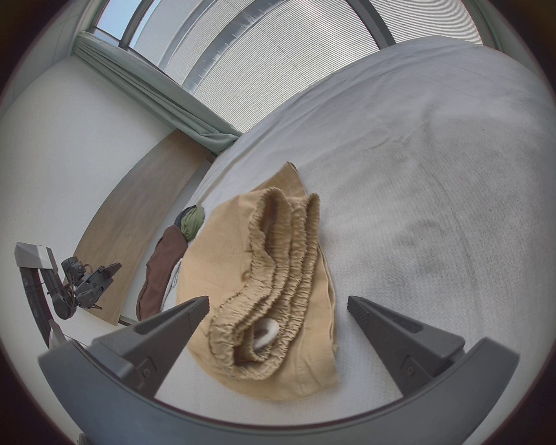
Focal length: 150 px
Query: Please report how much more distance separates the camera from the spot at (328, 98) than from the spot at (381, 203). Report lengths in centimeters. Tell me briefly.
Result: In this image, the spot at (328, 98) is behind the spot at (381, 203) by roughly 22.0 cm.
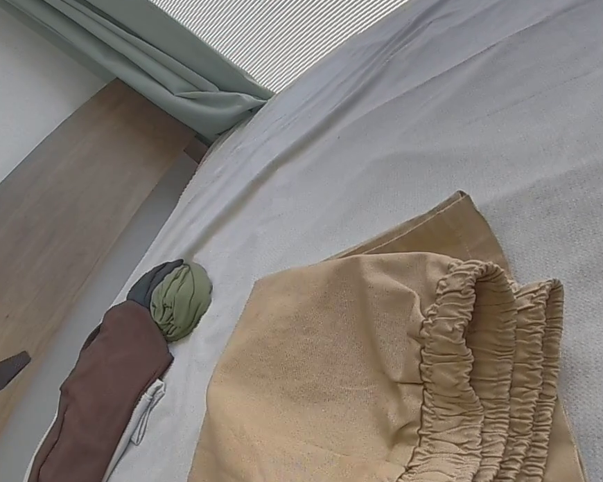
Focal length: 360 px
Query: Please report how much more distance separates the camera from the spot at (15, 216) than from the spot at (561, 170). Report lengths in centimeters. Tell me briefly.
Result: In this image, the spot at (15, 216) is behind the spot at (561, 170) by roughly 62.4 cm.
